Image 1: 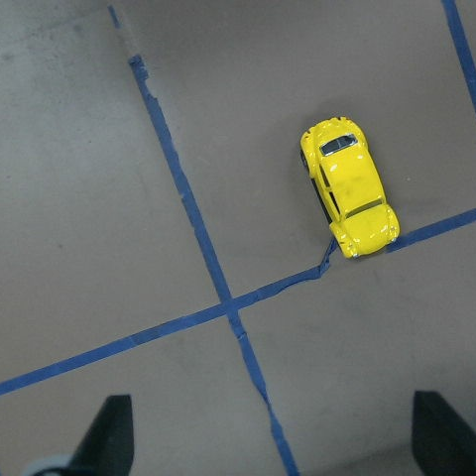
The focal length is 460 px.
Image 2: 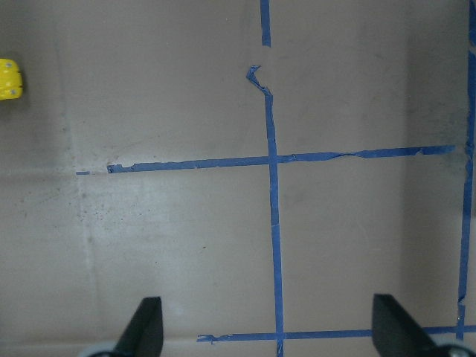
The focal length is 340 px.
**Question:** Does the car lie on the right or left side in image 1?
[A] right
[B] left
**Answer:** A

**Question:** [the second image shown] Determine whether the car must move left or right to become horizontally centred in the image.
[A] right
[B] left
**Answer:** A

